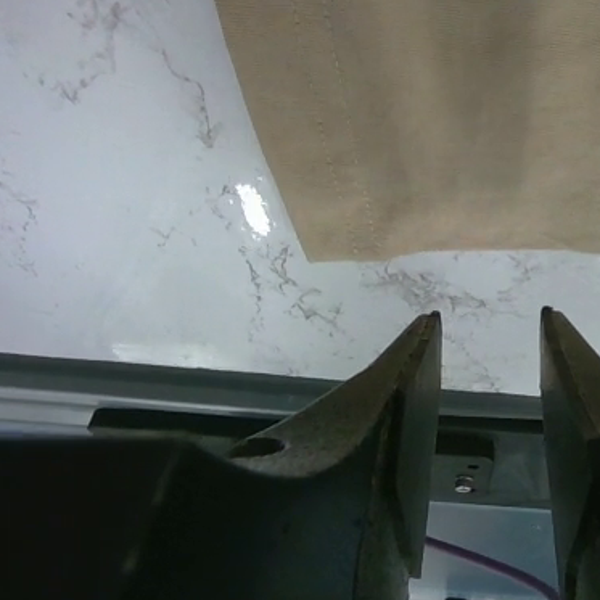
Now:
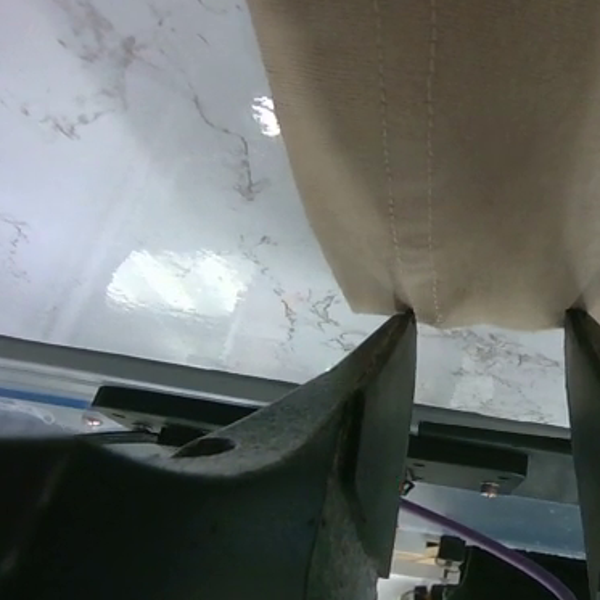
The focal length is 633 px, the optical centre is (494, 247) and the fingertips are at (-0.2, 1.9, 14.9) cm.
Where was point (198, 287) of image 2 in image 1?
[176, 255]
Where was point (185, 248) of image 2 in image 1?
[163, 210]
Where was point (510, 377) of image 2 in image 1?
[451, 329]
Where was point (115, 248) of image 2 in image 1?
[108, 221]
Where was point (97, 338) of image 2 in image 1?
[94, 341]
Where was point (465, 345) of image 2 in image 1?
[404, 291]
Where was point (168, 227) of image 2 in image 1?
[148, 188]
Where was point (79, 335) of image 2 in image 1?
[79, 339]
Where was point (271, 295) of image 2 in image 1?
[237, 256]
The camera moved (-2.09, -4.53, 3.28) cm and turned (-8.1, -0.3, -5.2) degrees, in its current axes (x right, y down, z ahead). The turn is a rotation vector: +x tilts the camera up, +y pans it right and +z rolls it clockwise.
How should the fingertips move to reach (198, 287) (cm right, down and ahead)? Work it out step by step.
Same point in image 1: (176, 255)
Lens distortion: small
With the camera's turn undone = (176, 255) rotated by (8.1, 0.3, 5.2) degrees = (181, 136)
Shift in y = 136 − 287 = -151 px
Pixels from centre = 136 − 247 = -111 px
Depth = (focal length × move down − pixels from centre × move ahead) ÷ shift = (633 × (-4.53) − (-111) × 3.28) ÷ (-151) = (-2867.49 − (-364.08)) ÷ (-151) = -2503.41 ÷ (-151) = 16.6 cm
Right of the camera = (x − centre x) × depth ÷ focal length = (198 − 494) × 16.6 ÷ 633 = -7.8 cm
Down from the camera = (y − centre y) × depth ÷ focal length = (287 − 247) × 16.6 ÷ 633 = 1.0 cm
From the fingertips = (right, down, depth) − fingertips = (-7.8, 1.0, 16.6) − (-0.2, 1.9, 14.9) = (-7.6, -0.9, 1.7) cm
Would closing now pinch that exact spot? no
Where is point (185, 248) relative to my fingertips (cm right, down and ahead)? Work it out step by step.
Same point in image 1: (163, 210)
Lens distortion: small
With the camera's turn undone = (163, 210) rotated by (8.1, 0.3, 5.2) degrees = (169, 89)
Shift in y = 89 − 248 = -159 px
Pixels from centre = 89 − 247 = -158 px
Depth = (focal length × move down − pixels from centre × move ahead) ÷ shift = (633 × (-4.53) − (-158) × 3.28) ÷ (-159) = (-2867.49 − (-518.24)) ÷ (-159) = -2349.25 ÷ (-159) = 14.8 cm
Right of the camera = (x − centre x) × depth ÷ focal length = (185 − 494) × 14.8 ÷ 633 = -7.2 cm
Down from the camera = (y − centre y) × depth ÷ focal length = (248 − 247) × 14.8 ÷ 633 = 0.0 cm
From the fingertips = (right, down, depth) − fingertips = (-7.2, 0.0, 14.8) − (-0.2, 1.9, 14.9) = (-7.0, -1.9, -0.1) cm
Would closing now pinch that exact spot? no
